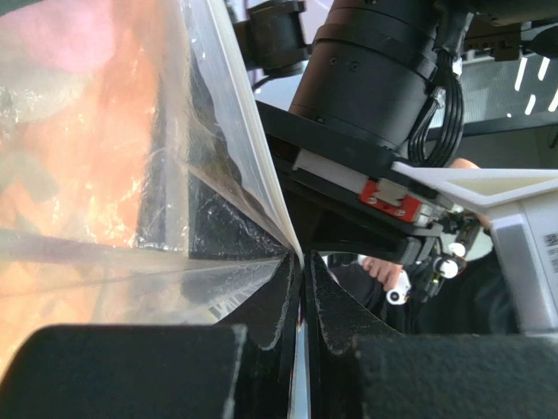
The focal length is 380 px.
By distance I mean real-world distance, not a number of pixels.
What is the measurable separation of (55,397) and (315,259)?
108 mm

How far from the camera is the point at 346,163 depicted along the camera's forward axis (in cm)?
13.0

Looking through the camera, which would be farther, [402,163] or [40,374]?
[402,163]

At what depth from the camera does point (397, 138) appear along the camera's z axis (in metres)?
0.15

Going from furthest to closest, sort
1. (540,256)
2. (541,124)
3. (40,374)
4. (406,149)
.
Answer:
(541,124)
(406,149)
(540,256)
(40,374)

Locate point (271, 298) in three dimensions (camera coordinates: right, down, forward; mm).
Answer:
(-2, 23, 98)

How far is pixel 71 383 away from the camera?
3.2 cm

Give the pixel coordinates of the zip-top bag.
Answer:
(60, 174)

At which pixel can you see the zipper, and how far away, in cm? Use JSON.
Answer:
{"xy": [253, 123], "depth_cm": 14.5}

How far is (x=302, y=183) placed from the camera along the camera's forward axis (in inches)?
5.67

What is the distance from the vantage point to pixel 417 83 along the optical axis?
144 mm

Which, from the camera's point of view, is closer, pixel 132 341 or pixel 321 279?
pixel 132 341

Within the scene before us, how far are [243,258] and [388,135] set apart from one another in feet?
0.27

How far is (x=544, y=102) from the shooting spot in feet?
12.27

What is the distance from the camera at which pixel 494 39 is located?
0.560ft

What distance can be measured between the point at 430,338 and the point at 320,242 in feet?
0.39

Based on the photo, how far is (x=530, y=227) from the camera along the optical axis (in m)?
0.10

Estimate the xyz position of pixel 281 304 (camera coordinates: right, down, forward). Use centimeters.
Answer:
(0.1, 2.4, 9.4)
